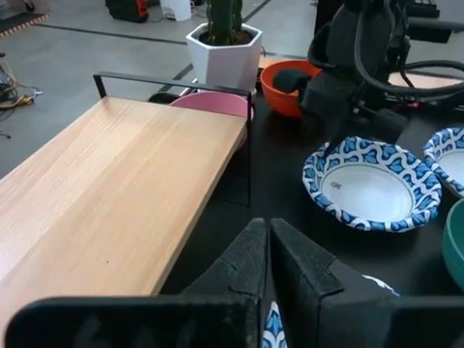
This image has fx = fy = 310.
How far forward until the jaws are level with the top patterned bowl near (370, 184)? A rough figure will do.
358mm
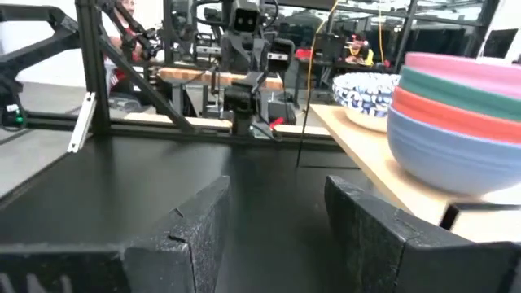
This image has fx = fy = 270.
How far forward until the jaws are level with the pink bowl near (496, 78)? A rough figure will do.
107mm
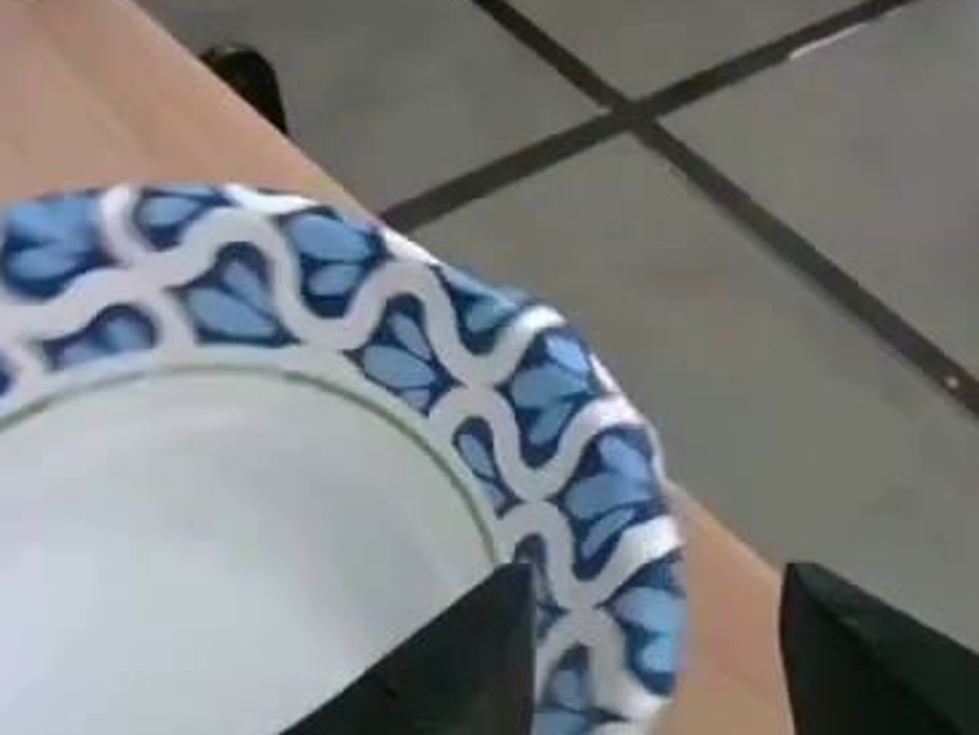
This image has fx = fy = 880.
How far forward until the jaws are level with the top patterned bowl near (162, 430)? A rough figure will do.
74mm
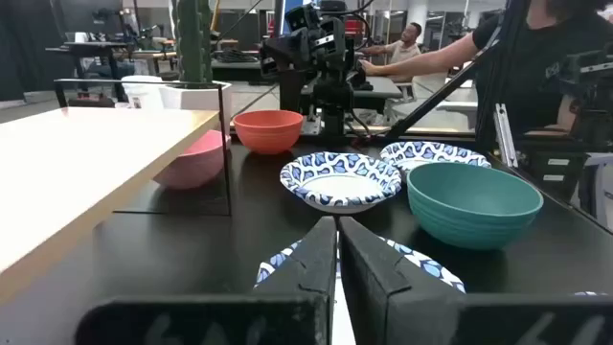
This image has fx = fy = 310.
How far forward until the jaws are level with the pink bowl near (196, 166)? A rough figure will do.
368mm
